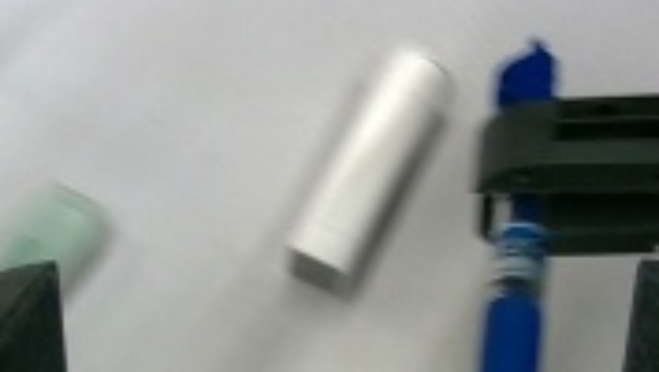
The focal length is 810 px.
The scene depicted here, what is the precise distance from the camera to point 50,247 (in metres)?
0.24

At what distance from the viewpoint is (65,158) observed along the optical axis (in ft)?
0.89

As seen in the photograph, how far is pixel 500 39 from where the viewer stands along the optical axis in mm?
329

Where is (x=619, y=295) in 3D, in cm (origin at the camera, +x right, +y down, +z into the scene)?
(9.5, 3.7, 27.1)

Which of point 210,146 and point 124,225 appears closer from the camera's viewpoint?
point 124,225

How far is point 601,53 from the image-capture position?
331 millimetres

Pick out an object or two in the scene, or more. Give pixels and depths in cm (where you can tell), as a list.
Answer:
- pen [508,347]
- white cylinder [370,172]: 25.9 cm
- highlighter [50,236]: 24.0 cm

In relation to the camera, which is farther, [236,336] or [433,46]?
[433,46]

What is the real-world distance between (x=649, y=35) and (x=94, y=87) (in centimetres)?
22.1

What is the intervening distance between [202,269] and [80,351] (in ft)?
0.15

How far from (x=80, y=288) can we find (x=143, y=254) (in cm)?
2.3

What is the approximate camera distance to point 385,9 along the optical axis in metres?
0.33

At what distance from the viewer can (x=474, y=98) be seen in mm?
310

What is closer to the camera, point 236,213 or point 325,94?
point 236,213

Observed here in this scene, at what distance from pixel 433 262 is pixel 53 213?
122 mm

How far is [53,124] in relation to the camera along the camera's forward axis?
28.0 centimetres

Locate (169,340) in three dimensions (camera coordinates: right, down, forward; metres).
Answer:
(-0.049, 0.047, 0.241)

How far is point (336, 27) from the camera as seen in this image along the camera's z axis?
12.65 inches
